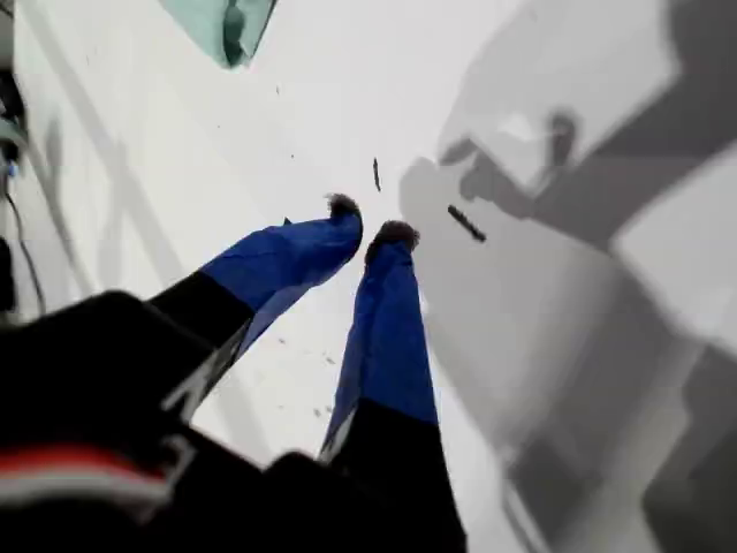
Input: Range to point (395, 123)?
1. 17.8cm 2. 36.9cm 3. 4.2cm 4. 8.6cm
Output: 1. 17.8cm
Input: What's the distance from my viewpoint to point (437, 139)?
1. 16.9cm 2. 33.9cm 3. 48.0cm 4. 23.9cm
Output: 1. 16.9cm
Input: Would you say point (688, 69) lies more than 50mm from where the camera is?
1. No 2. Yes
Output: 2. Yes
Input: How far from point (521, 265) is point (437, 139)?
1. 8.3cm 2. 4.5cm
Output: 2. 4.5cm
